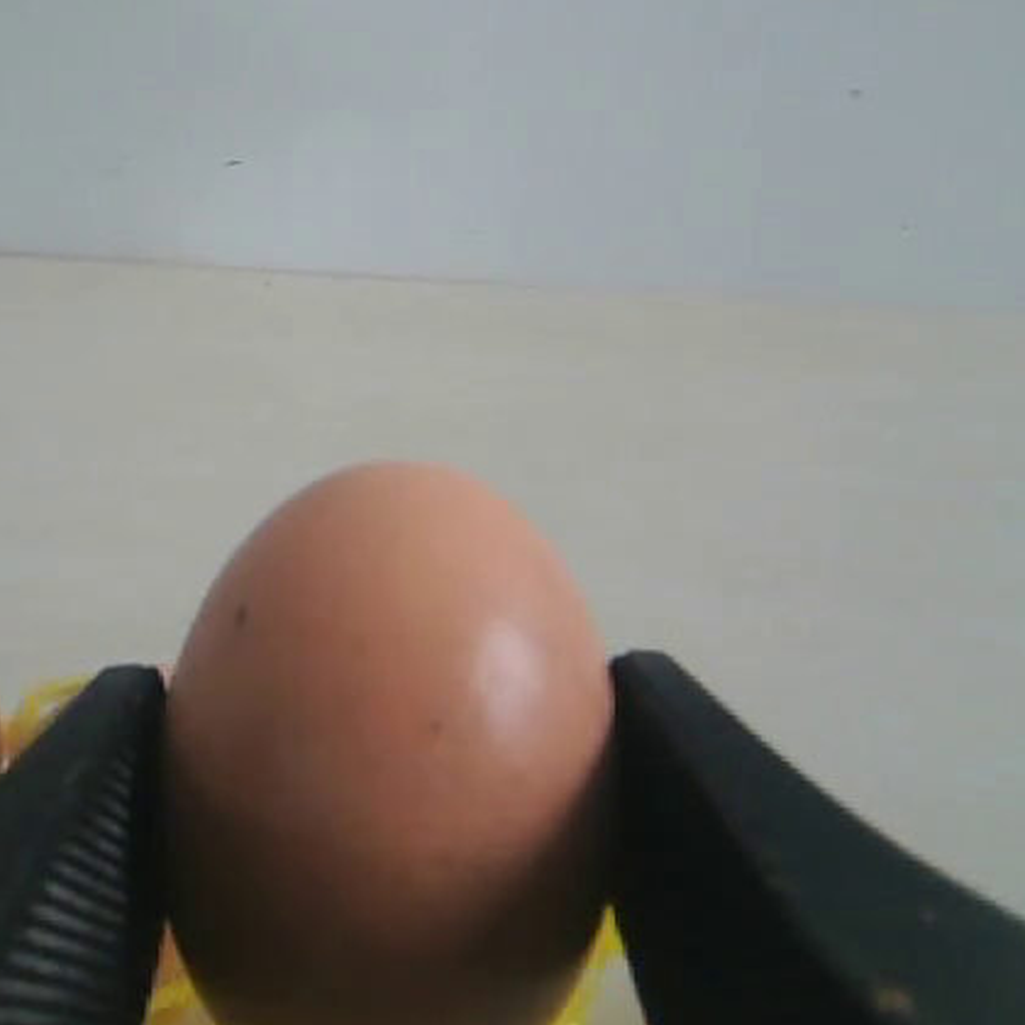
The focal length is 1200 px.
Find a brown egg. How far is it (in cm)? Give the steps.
Location: (389, 716)
Endpoints: (167, 755), (606, 755)
Size in pixels = 606 - 167 = 439 px
Actual size ≈ 3.8 cm
Depth = focal length × actual size / size in pixels = 1200 × 3.8 / 439 = 10.4 cm
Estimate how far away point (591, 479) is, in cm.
36.0
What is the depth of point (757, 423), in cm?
38.8
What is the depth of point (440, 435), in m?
0.376
